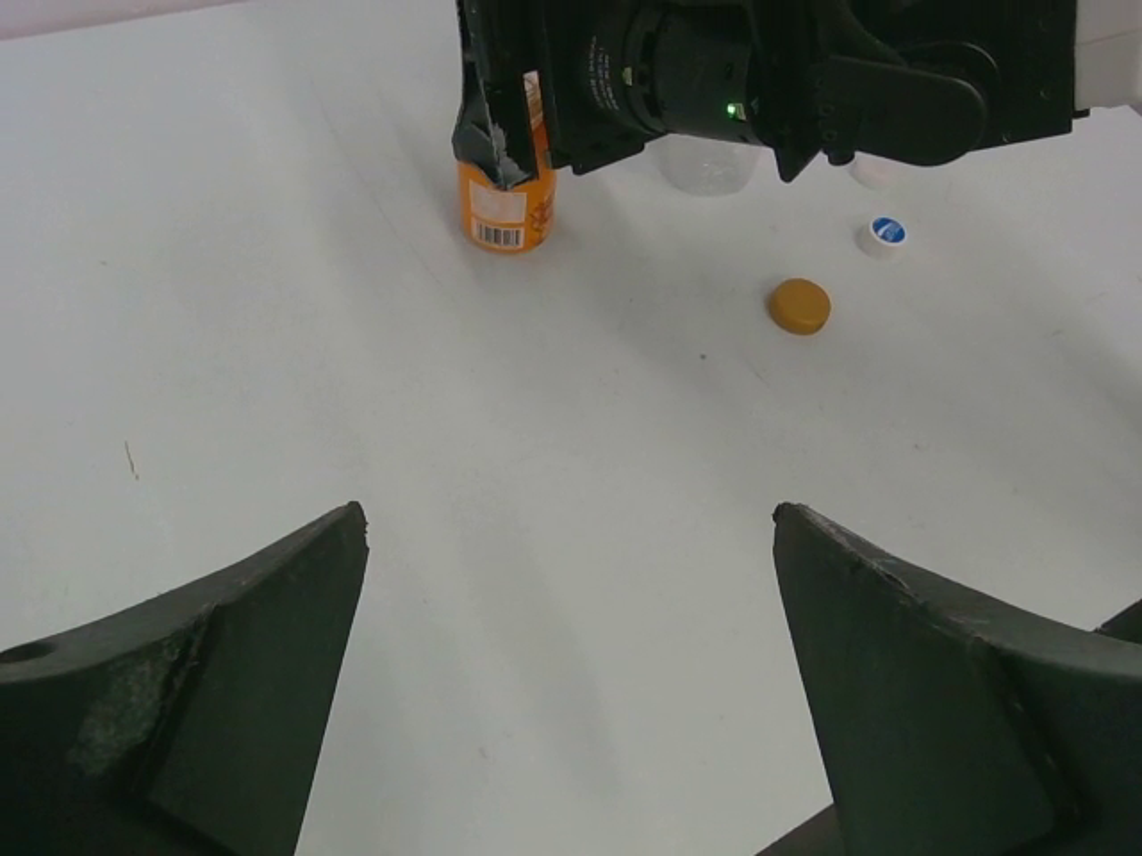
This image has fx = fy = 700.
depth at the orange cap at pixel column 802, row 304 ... 47 centimeters
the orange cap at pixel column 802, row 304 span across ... 4 centimeters
